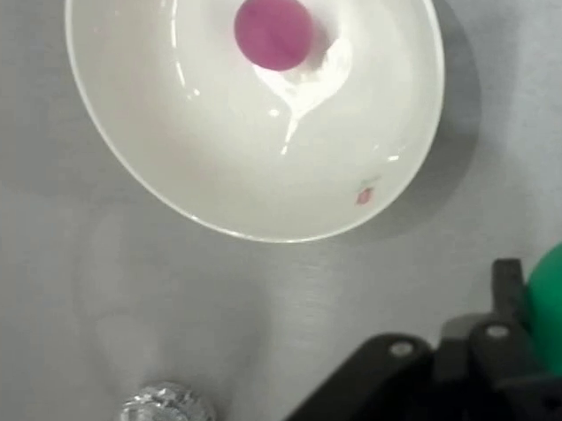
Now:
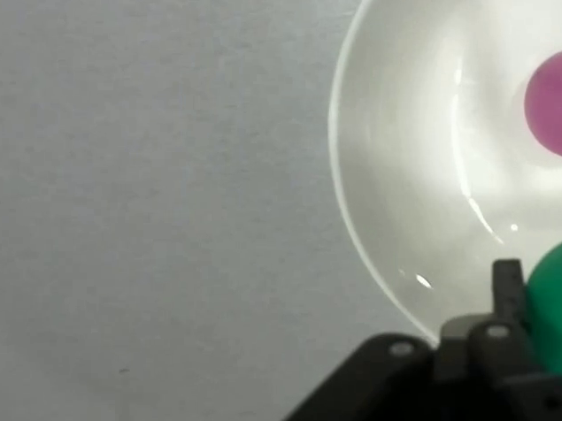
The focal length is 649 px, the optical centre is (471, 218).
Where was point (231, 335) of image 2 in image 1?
[0, 147]
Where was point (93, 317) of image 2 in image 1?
out of view
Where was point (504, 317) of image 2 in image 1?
on the gripper
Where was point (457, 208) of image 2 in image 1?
[178, 82]
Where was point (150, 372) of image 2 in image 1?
out of view
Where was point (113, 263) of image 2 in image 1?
out of view
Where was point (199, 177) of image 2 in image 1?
out of view
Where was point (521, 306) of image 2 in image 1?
on the gripper
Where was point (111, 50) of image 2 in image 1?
out of view
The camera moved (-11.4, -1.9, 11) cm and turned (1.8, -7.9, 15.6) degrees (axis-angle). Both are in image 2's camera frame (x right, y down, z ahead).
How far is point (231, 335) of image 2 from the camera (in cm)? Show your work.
In image 1: (0, 147)
Lens distortion: small
With the camera's turn undone = (0, 147) rotated by (-1.8, 7.9, -15.6) degrees = (125, 279)
Parallax in x = 125 - 231 = -106 px
Pixels from centre = 125 - 471 = -346 px
Depth = (focal length · move right - pixels from centre · move ahead) / parallax = (649 · (-11.4) - (-346) · 11) / (-106) = (-7398.6 - (-3806)) / (-106) = -3592.6 / (-106) = 33.9 cm
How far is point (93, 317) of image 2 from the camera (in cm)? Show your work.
In image 1: out of view, so can't triangulate
Depth ≈ 34.9 cm
